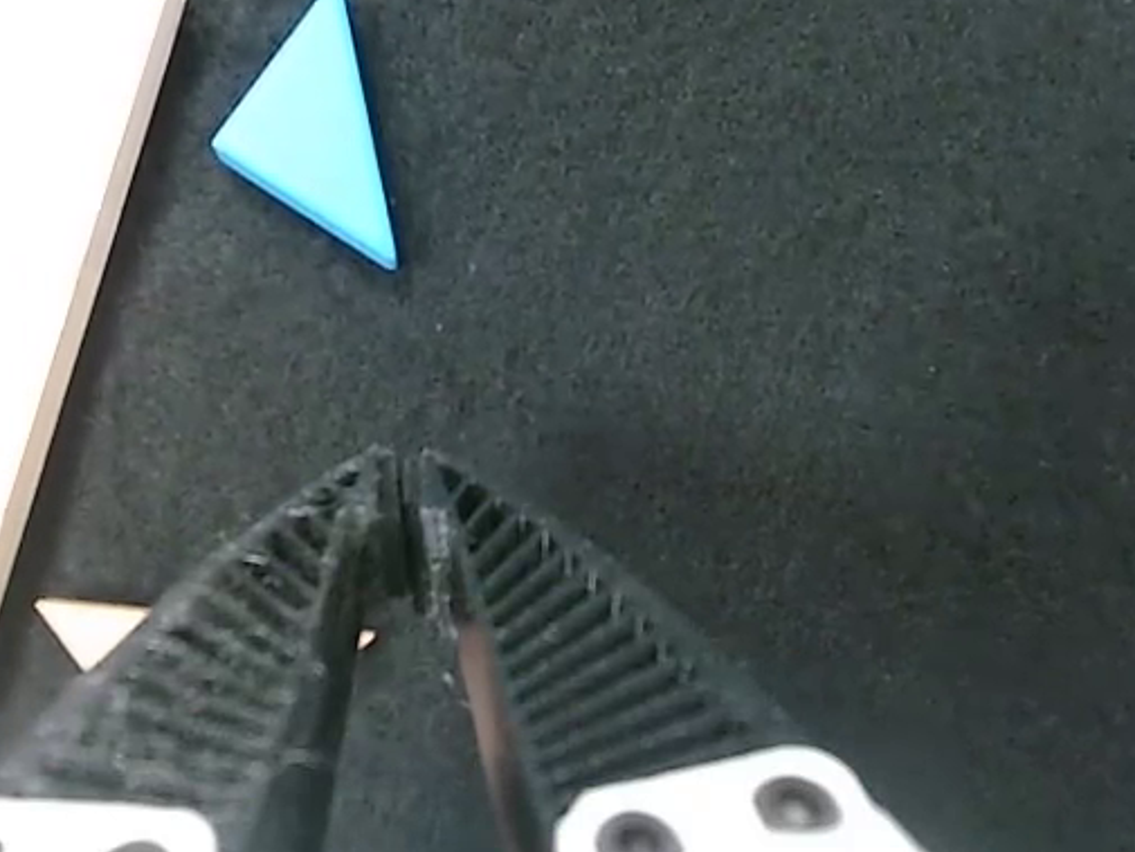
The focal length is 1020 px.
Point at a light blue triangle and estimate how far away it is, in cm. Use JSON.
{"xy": [313, 138], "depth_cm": 15.9}
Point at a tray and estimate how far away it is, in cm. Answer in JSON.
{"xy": [48, 205], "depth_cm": 15.6}
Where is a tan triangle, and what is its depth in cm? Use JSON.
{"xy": [93, 628], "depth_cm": 14.8}
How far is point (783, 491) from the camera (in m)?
0.163
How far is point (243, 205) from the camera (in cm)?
16.4
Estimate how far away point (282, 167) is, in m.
0.158
